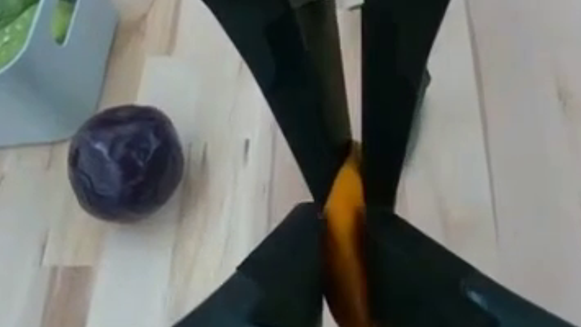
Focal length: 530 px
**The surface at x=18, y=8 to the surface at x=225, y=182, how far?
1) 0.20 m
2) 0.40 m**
1) 0.20 m

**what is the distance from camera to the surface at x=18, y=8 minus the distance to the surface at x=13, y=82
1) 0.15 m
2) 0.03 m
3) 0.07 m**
3) 0.07 m

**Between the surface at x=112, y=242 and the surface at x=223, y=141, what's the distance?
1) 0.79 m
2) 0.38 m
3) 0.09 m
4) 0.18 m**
3) 0.09 m

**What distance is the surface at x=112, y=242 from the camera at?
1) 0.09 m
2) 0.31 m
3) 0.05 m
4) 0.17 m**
2) 0.31 m

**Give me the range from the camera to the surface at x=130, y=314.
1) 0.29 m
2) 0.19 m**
1) 0.29 m

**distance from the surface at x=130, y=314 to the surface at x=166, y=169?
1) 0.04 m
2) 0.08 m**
2) 0.08 m

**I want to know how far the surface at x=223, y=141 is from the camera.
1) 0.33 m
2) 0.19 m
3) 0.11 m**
1) 0.33 m

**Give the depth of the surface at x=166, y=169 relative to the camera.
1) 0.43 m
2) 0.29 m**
2) 0.29 m

